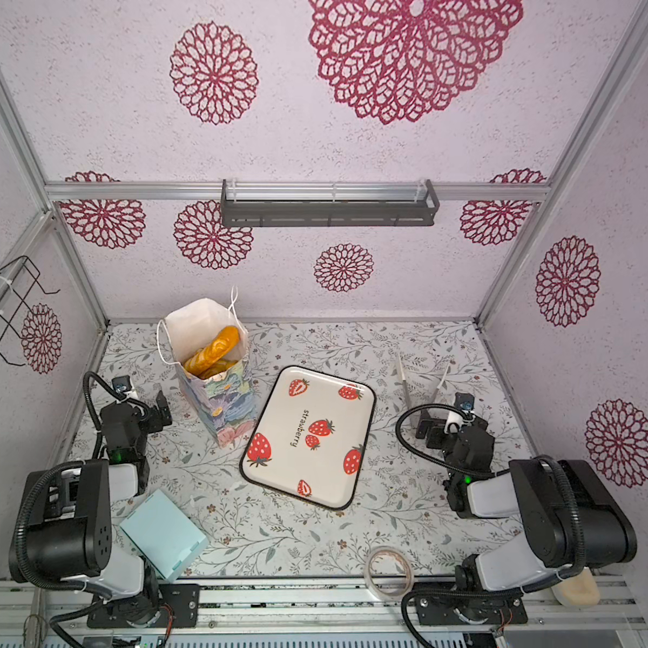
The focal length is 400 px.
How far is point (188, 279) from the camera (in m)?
1.165
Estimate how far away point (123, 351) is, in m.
1.167
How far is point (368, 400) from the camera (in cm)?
105.2
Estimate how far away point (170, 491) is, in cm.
90.7
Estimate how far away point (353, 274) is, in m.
1.166
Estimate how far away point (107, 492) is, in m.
0.518
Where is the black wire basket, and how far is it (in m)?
(0, 336), 0.761 m
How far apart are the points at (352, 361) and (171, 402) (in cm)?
51.3
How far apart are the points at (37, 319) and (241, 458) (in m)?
0.586
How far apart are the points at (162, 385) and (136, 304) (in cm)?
31.0
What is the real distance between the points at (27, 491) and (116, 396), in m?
0.311
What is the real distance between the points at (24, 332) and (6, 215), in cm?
24.9
